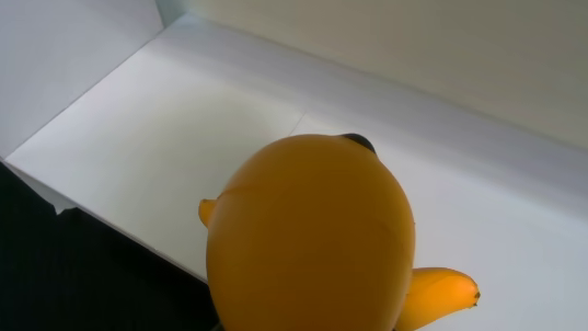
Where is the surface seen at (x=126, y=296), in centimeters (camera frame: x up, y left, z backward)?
(-10.2, 13.1, -27.2)

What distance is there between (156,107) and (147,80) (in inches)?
1.32

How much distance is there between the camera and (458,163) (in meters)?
0.232

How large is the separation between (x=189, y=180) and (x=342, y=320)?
18.2 centimetres

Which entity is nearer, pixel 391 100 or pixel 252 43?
pixel 391 100

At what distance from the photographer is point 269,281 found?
0.066 meters

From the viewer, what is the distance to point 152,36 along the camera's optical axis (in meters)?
0.314

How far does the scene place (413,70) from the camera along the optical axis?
0.862ft

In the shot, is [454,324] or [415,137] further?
[415,137]

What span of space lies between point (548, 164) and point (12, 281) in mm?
404

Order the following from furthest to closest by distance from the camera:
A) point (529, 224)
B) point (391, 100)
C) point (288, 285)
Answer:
point (391, 100)
point (529, 224)
point (288, 285)

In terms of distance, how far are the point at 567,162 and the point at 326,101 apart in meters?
0.164

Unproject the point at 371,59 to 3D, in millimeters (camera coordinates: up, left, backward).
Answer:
(81, -60, -274)

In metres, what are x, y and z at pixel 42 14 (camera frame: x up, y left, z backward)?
(0.097, 0.162, -0.223)

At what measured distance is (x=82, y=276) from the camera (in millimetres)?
281

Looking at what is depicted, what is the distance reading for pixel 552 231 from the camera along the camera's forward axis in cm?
20.3

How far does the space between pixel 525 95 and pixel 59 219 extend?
38.3 cm

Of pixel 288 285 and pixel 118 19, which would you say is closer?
pixel 288 285

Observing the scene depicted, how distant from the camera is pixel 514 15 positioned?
20.4cm

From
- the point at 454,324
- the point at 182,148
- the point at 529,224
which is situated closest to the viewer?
the point at 454,324

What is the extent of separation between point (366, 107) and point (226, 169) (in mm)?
112

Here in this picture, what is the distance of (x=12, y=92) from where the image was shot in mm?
223

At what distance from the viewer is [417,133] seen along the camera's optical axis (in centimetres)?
24.8
